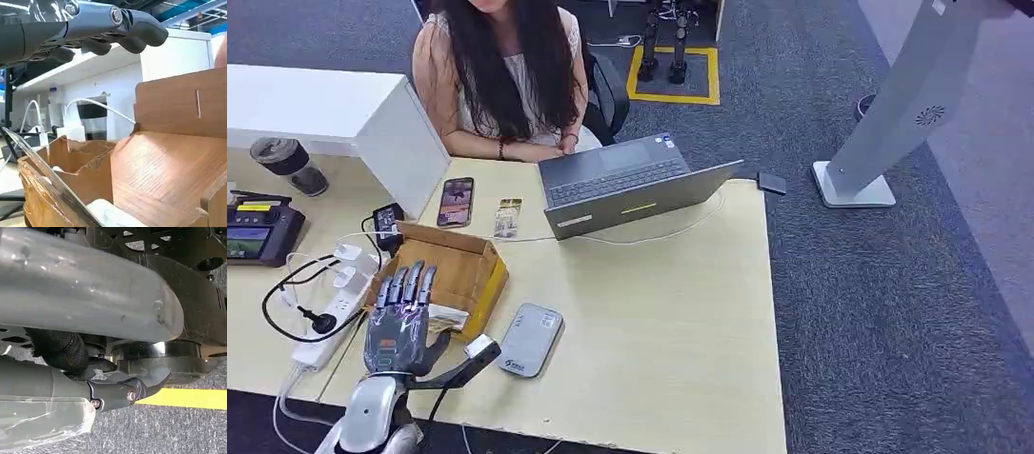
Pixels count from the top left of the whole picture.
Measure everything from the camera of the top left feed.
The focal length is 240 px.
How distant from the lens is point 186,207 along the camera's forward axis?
157mm

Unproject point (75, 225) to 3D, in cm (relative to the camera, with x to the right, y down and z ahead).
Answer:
(-1.9, 5.6, 12.0)

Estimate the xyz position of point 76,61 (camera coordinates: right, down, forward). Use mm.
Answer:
(-104, -146, 678)

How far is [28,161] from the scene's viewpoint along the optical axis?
0.25 metres

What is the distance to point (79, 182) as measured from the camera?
0.597 ft

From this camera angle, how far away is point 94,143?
28.4 cm

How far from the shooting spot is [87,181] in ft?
0.60

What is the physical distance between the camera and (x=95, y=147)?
28.1 centimetres

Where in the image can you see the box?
[222, 103]

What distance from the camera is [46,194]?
0.16m

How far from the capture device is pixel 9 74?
1.14m
